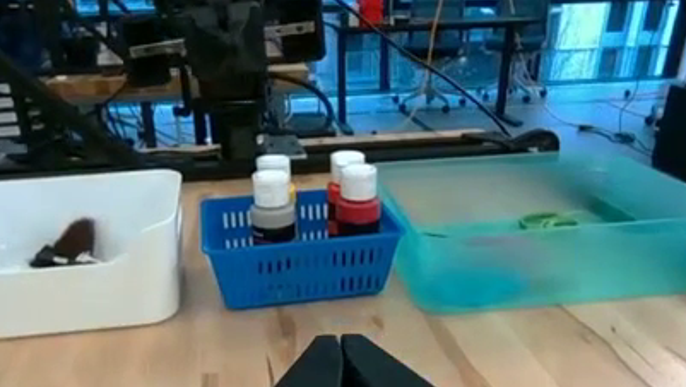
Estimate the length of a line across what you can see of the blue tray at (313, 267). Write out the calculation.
True size ≈ 14.1 cm
Edge pixels: (208, 255), (399, 238)
Size in pixels = √((399 − 208)² + (255 − 238)²) = 192 px
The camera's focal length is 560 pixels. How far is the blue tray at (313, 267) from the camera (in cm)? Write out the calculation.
Distance = focal length × true size ÷ size in pixels = 560 × 14.1 ÷ 192 = 41.1 cm
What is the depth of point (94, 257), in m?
0.511
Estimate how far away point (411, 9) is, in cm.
422.2
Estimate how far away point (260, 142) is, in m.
0.759
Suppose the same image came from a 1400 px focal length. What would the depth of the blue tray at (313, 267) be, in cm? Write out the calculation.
Distance = focal length × true size ÷ size in pixels = 1400 × 14.1 ÷ 192 = 102.8 cm
